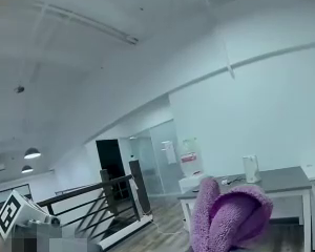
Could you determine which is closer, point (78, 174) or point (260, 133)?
point (260, 133)

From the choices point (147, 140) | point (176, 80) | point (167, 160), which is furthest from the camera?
point (147, 140)

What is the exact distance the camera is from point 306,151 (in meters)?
1.207

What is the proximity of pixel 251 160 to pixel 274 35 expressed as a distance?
1.587 metres

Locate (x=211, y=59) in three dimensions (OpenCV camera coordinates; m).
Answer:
(0.671, -0.930, 2.099)

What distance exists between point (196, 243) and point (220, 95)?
2.107 meters

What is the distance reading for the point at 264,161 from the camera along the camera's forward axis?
151.9 centimetres

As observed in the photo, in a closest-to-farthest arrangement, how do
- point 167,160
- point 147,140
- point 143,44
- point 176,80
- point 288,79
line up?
1. point 288,79
2. point 176,80
3. point 143,44
4. point 167,160
5. point 147,140

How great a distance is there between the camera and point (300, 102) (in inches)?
51.68

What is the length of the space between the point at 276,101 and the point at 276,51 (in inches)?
24.05

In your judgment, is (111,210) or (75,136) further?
(75,136)

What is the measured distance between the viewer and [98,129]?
12.838 ft

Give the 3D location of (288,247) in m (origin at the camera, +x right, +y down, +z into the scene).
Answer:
(1.184, 1.122, 0.865)

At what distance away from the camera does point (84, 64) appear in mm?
3825

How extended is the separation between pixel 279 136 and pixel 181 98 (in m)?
1.459

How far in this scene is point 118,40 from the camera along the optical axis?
10.275 feet

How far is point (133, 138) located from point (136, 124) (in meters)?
0.504

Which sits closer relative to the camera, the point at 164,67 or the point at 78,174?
the point at 164,67

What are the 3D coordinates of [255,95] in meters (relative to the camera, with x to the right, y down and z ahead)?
(1.109, -0.411, 1.676)

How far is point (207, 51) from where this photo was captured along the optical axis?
2155 millimetres

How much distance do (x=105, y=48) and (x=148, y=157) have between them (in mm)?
3049

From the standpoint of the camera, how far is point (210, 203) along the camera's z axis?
9.8 cm

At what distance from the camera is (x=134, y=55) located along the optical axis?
3.164 metres
